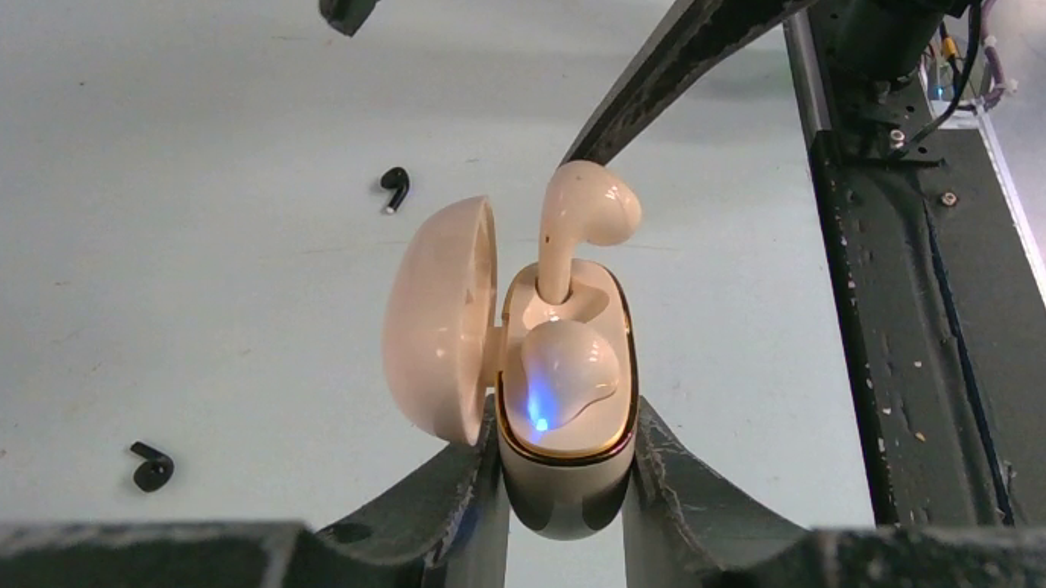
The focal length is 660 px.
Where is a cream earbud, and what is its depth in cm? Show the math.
Position in the image: (567, 354)
Edges: (567, 321), (575, 416)
Span in pixels = sqrt((575 - 567)^2 + (416 - 321)^2) = 95 px
Actual span: about 1.5 cm
Distance = focal length * actual span / span in pixels = 660 * 1.5 / 95 = 10.4 cm
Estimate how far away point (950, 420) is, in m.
0.359
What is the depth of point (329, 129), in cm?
45.3
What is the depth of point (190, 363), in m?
0.363
